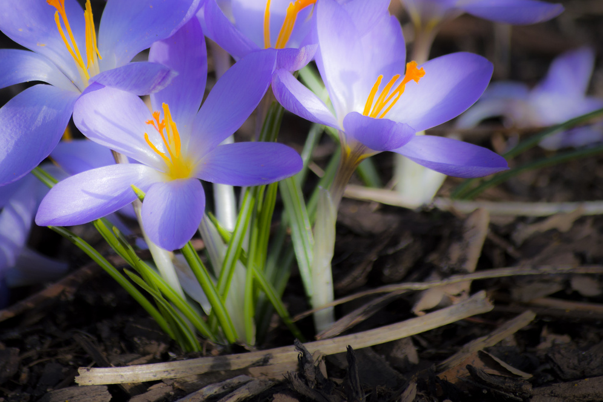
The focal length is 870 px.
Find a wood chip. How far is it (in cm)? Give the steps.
Position in the image: (285, 353)
Edge pixels: (79, 382), (491, 309)
Span in pixels = sqrt((491 - 79)^2 + (382 - 309)^2) = 418 px
True span ≈ 9.0 cm
Distance from the camera = focal length * true span / span in pixels = 870 * 9.0 / 418 = 18.7 cm
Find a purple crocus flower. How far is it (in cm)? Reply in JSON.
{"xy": [63, 51], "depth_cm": 18.2}
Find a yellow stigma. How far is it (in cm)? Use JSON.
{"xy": [69, 37], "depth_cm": 18.2}
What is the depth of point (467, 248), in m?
0.21
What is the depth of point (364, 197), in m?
0.23
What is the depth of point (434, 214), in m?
0.23
